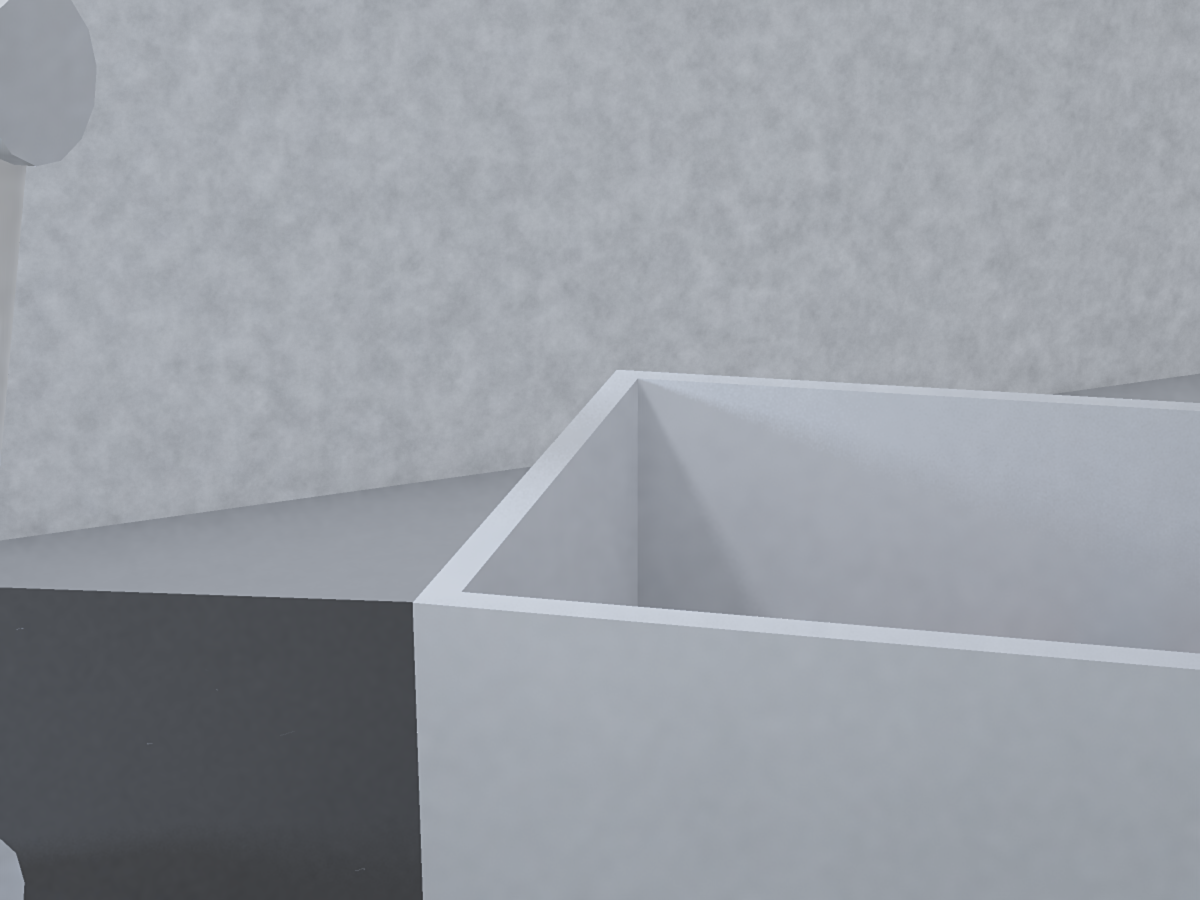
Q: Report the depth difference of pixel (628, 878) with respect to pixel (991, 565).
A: approx. -23.9 cm
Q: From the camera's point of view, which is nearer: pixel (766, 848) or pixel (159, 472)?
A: pixel (766, 848)
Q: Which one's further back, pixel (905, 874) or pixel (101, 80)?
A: pixel (101, 80)
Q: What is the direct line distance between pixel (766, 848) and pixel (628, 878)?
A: approx. 4.9 cm
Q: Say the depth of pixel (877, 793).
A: approx. 65.5 cm
